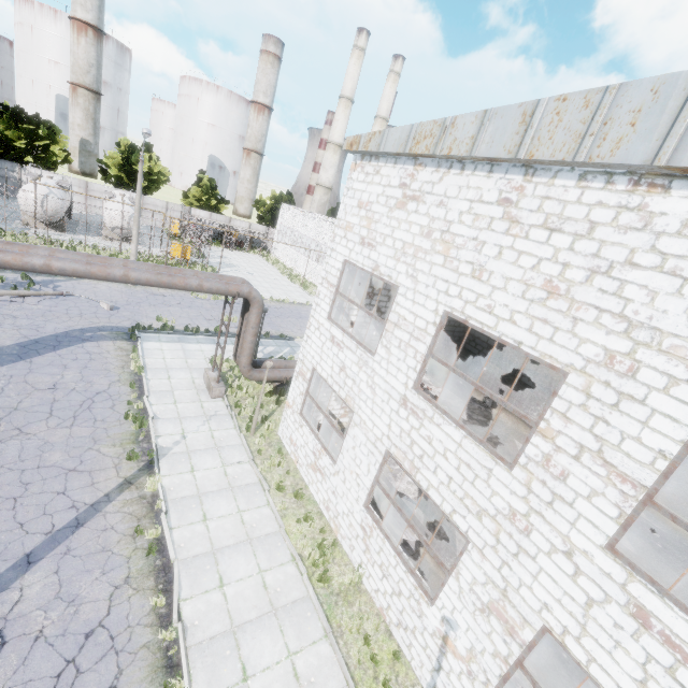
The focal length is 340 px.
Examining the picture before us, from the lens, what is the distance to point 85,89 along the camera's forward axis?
230 ft

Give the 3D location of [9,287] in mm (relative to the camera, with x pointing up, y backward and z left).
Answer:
(3199, -19500, 18982)

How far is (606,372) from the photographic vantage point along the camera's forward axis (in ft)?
17.4

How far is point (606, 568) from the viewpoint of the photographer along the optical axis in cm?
519

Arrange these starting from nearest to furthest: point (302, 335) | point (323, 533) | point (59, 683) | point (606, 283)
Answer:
1. point (606, 283)
2. point (59, 683)
3. point (323, 533)
4. point (302, 335)

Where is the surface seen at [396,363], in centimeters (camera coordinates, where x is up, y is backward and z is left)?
(-52, -902, -137)

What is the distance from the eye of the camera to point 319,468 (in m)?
11.8

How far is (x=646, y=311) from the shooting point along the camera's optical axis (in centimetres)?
493

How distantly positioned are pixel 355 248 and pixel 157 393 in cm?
1056

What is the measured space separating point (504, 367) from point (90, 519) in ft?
52.8

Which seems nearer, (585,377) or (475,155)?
(585,377)

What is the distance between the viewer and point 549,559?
5.84 metres

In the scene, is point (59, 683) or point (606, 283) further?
point (59, 683)

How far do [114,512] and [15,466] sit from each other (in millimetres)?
3322

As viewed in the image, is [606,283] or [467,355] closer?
[606,283]

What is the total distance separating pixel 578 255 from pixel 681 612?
5.15m

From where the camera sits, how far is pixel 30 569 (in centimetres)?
775

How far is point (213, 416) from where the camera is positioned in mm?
14438

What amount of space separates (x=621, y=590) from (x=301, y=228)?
152 feet

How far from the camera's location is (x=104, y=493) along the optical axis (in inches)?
390

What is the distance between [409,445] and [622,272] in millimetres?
5561

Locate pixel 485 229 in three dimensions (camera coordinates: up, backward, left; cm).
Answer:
(235, -707, -291)

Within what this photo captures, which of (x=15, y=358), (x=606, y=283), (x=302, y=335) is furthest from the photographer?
(x=302, y=335)
